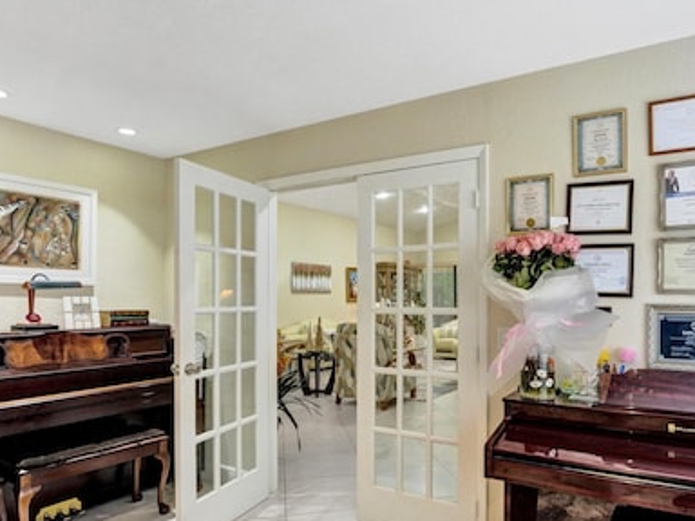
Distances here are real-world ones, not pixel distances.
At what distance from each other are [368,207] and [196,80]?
42.7 inches

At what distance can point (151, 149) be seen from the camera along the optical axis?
12.8 feet

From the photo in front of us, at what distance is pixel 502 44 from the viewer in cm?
210

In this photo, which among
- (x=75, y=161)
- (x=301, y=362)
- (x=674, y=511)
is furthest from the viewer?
(x=301, y=362)

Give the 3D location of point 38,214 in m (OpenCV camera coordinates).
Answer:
(-1.94, -0.26, 3.43)

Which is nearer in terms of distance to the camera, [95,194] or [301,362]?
[95,194]

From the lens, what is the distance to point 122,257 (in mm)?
3828

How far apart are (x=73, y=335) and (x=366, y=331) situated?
1732mm

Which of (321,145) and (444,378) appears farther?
(321,145)

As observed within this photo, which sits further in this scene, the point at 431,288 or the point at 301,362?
the point at 301,362

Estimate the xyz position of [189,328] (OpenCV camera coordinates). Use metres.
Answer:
(-0.80, 0.37, 2.59)

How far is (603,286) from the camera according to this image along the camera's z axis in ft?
6.52

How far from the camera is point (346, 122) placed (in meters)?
3.00

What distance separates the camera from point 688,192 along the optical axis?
1.84m

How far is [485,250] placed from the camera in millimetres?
2366

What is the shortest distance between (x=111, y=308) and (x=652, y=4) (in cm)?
373

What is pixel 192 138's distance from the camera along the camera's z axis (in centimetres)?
357

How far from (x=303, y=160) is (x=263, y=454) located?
197 cm

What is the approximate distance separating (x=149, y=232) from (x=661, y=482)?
3.79 meters

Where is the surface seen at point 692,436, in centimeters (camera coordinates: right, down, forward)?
(129, 66, 150)

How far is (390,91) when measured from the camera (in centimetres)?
263

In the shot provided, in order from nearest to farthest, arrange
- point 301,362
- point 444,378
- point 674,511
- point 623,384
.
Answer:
point 674,511 < point 623,384 < point 444,378 < point 301,362

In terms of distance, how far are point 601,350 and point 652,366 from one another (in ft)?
0.72
